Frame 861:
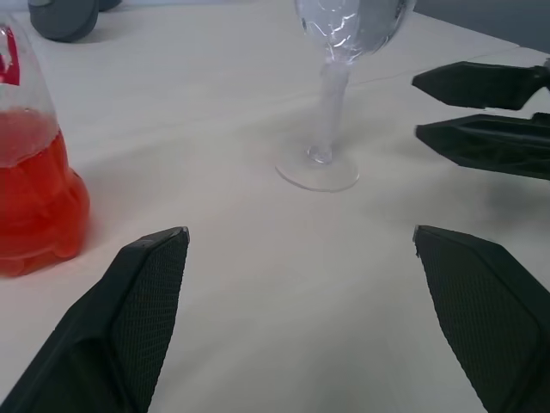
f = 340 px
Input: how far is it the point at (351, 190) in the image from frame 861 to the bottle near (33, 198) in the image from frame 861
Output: 20.0cm
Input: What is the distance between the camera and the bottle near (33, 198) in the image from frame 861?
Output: 16.0cm
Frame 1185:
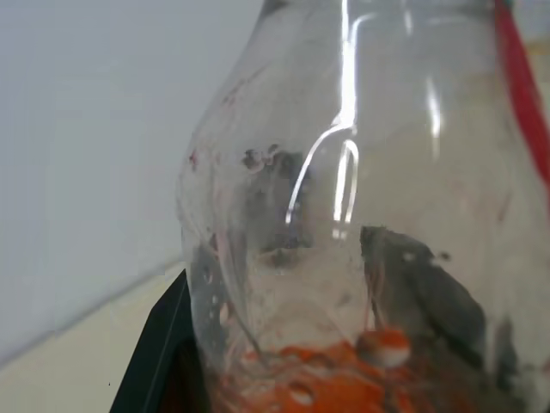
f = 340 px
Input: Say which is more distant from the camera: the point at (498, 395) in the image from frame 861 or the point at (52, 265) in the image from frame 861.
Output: The point at (52, 265) in the image from frame 861
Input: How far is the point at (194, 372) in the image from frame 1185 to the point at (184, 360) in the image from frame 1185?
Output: 0.3cm
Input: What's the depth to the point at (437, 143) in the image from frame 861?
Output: 19.8cm
